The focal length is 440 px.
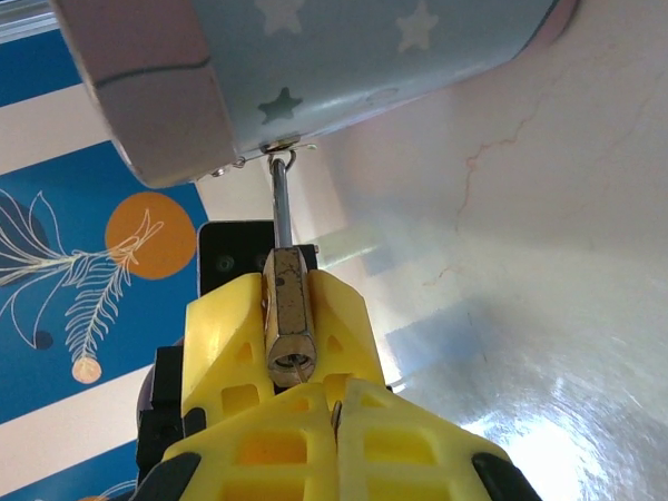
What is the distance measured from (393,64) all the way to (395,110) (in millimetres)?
86

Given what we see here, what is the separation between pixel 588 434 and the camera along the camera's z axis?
11.4 cm

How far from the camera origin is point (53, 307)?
784mm

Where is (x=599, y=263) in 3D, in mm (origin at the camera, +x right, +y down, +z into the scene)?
(53, 3, 88)

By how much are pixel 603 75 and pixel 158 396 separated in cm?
17.1

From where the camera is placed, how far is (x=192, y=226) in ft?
2.683

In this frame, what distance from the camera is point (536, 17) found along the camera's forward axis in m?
0.075

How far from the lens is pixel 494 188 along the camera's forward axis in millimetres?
114

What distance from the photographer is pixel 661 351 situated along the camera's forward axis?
0.265 ft

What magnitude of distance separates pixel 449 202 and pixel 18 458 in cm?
97.6

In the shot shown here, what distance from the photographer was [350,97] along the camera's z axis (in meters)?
0.075

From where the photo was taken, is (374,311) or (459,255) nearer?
(459,255)

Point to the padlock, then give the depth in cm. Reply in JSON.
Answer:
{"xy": [286, 313], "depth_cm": 10.6}

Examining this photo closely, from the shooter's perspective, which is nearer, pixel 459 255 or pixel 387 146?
pixel 459 255

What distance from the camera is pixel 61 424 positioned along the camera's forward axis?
31.52 inches

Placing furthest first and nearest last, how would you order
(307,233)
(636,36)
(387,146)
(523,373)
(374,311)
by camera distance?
(307,233) → (374,311) → (387,146) → (523,373) → (636,36)

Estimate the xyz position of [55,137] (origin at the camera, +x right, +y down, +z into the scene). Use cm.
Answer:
(-49.7, -20.1, 76.5)
